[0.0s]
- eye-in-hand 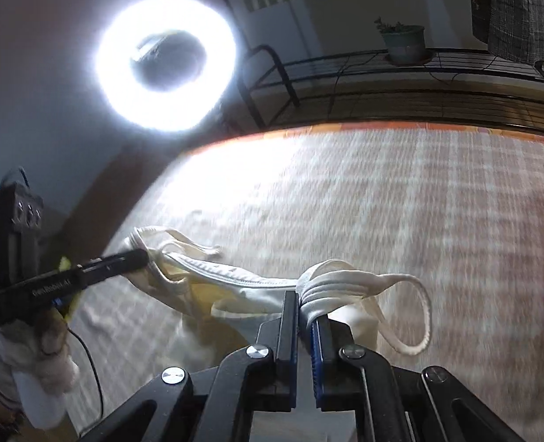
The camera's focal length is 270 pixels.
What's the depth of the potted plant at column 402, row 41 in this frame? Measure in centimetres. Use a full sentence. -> The potted plant at column 402, row 41 lies at roughly 62.9 centimetres from the camera.
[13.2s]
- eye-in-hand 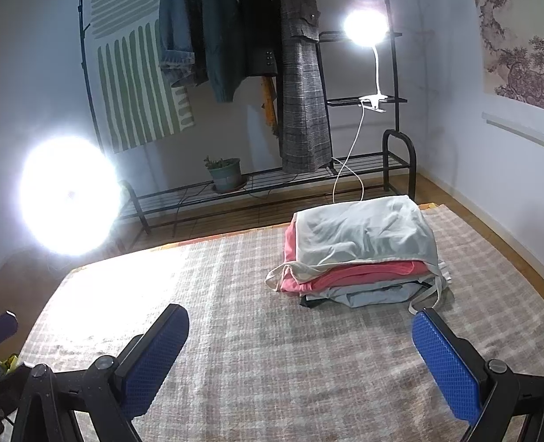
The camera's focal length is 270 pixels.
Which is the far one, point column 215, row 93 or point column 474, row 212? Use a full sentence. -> Checking point column 215, row 93 against point column 474, row 212, the farther from the camera turns out to be point column 474, row 212.
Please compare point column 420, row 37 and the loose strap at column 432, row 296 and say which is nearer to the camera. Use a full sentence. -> Measured from the camera, the closer of point column 420, row 37 and the loose strap at column 432, row 296 is the loose strap at column 432, row 296.
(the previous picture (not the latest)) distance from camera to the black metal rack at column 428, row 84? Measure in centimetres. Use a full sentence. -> Seen from the camera, the black metal rack at column 428, row 84 lies at a depth of 91.4 centimetres.
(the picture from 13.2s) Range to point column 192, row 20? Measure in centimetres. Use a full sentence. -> The distance from the camera to point column 192, row 20 is 69.9 centimetres.
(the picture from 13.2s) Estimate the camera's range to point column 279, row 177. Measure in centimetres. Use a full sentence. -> The camera is separated from point column 279, row 177 by 127.7 centimetres.
